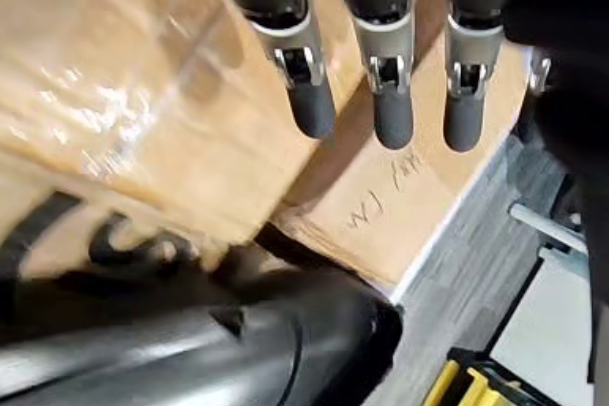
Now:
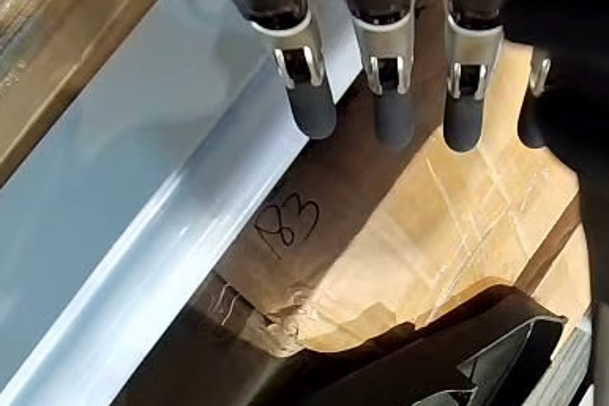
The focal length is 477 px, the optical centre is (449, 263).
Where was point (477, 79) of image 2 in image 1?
on the gripper
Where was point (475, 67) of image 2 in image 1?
on the gripper
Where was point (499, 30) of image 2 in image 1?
on the gripper
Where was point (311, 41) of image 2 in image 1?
on the gripper
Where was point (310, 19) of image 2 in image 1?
on the gripper
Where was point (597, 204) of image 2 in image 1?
on the gripper
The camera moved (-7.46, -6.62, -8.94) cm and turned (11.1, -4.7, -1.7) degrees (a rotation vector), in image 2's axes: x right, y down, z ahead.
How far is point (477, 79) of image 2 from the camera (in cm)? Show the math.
In image 1: it moves with the camera, so can't triangulate
Estimated depth: about 14.2 cm
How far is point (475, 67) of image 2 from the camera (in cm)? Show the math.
In image 1: it moves with the camera, so can't triangulate
Estimated depth: about 13.8 cm
